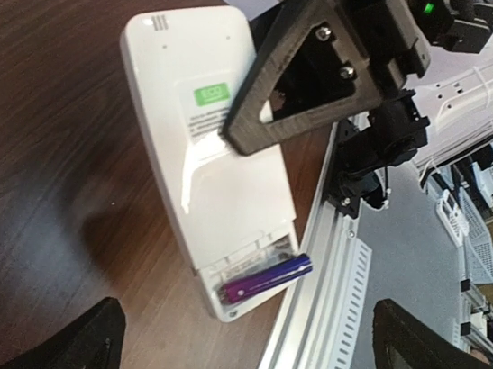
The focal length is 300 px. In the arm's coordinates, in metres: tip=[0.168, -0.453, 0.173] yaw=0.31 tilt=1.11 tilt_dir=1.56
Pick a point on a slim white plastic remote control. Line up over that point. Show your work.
Slim white plastic remote control: at (210, 163)
Where the gripper would land: (137, 325)
Gap right in the picture ≈ -0.019 m, ignoring height (the point only appears right of the landing spot because of the viewpoint)
Gap up in the picture ≈ 0.055 m
Picture right, in the arm's axes = (cos(yaw), sin(yaw)) = (cos(0.31), sin(0.31)) = (0.952, 0.305)
Picture up, in the arm's axes = (-sin(yaw), cos(yaw)) = (-0.305, 0.952)
Move = gap right × picture right + gap up × picture up = -0.019 × (0.952, 0.305) + 0.055 × (-0.305, 0.952) = (-0.035, 0.047) m
Goal = tip + move = (0.168, -0.453) + (-0.035, 0.047) = (0.133, -0.406) m
Distance to move = √((-0.035)² + 0.047²) = 0.059 m
Lined up before moving (within 0.02 m)? 0.059 ≥ 0.02, so no
